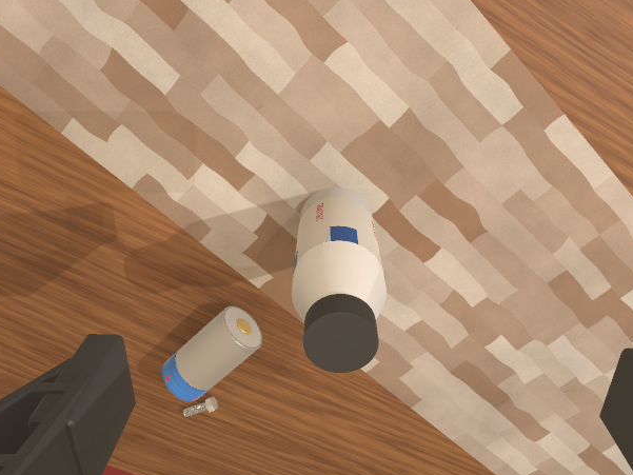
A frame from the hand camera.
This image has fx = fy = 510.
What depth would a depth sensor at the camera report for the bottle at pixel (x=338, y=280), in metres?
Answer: 0.215 m
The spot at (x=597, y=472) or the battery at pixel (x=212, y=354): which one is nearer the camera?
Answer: The battery at pixel (x=212, y=354)
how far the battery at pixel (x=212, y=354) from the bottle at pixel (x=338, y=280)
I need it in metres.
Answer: 0.135 m
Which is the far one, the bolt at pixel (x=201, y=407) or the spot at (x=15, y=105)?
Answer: The bolt at pixel (x=201, y=407)
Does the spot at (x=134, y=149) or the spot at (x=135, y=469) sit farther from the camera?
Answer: The spot at (x=135, y=469)
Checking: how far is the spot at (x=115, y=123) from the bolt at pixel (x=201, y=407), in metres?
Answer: 0.204 m
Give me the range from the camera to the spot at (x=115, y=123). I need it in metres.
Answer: 0.284 m
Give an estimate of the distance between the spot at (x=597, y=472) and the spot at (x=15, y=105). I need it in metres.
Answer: 0.477 m
